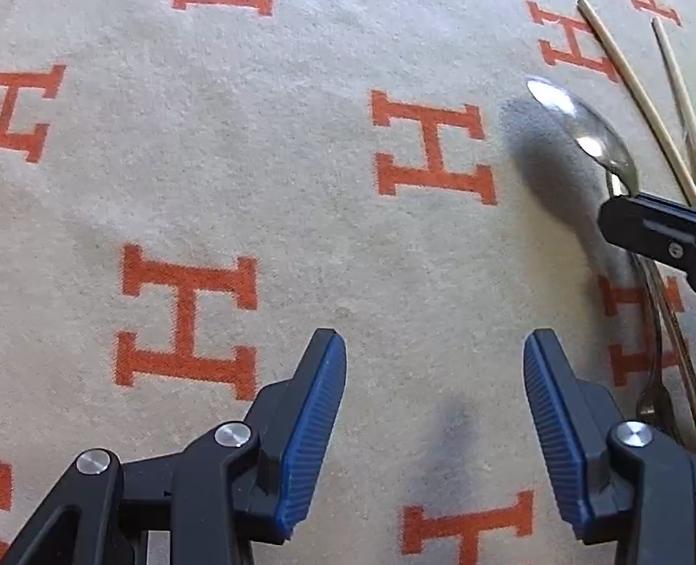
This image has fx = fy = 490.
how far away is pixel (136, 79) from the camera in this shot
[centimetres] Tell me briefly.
Close to 16.6 cm.
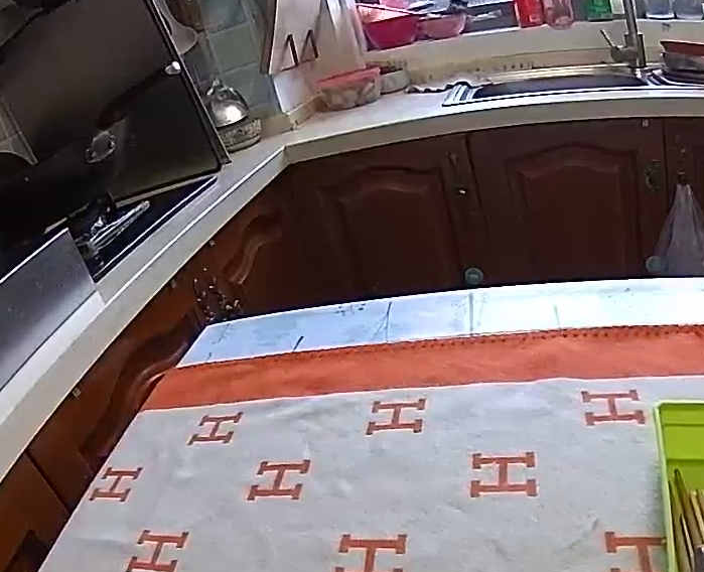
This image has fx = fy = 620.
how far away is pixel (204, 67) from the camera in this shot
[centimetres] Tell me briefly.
Close to 132.5 cm.
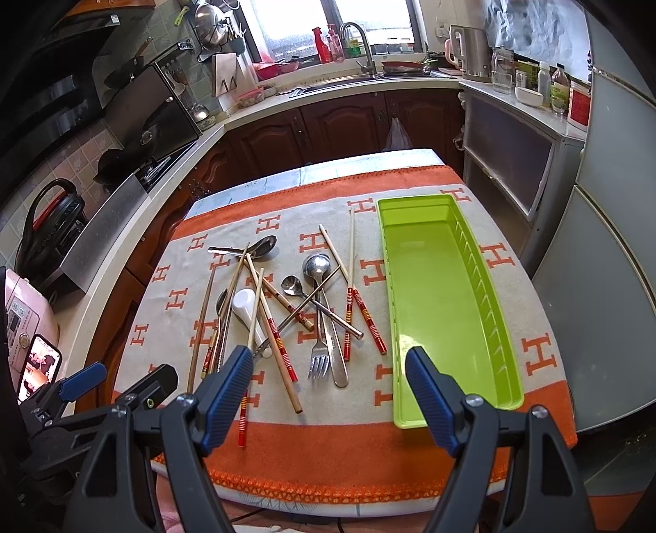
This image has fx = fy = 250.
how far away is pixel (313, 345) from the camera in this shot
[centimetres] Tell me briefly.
Close to 28.6 cm.
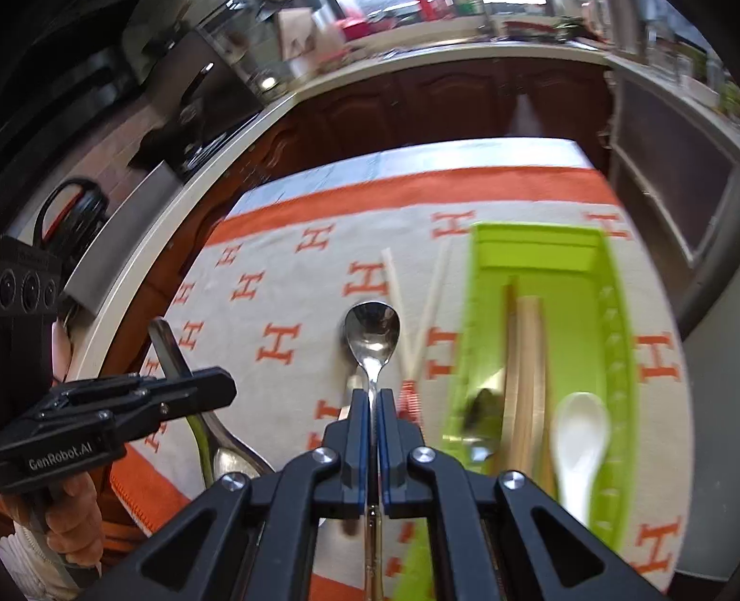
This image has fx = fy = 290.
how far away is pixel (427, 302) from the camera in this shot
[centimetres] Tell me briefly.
Close to 25.0 cm.
